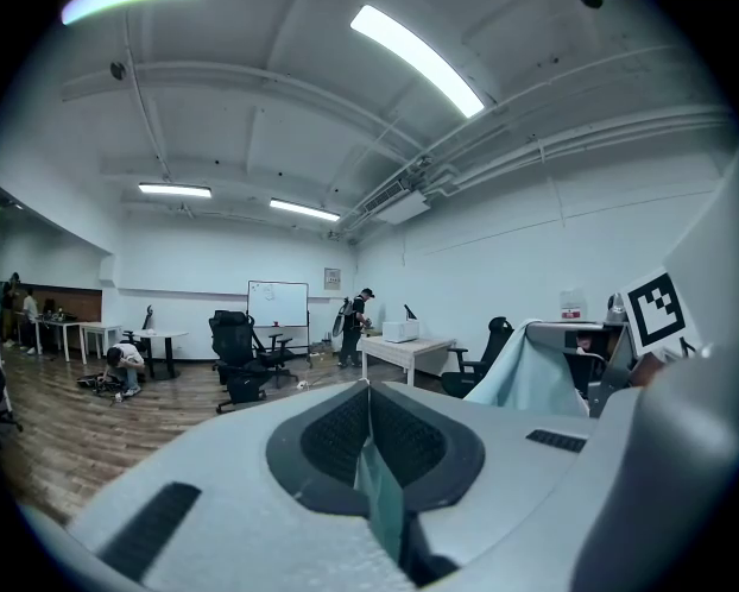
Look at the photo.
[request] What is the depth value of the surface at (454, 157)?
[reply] around 1.881 metres
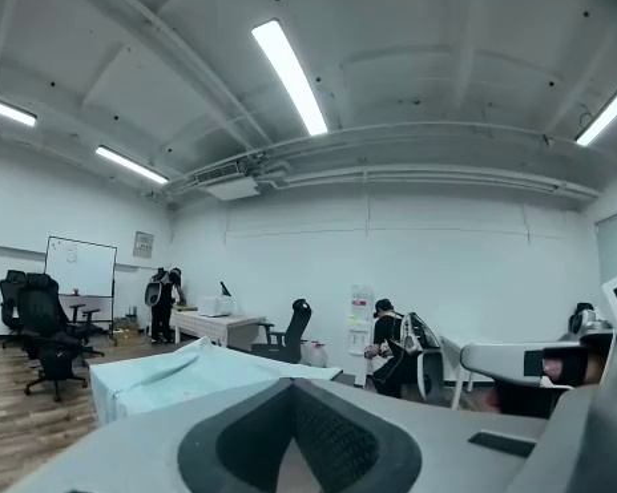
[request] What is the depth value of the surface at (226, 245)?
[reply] around 3.703 metres
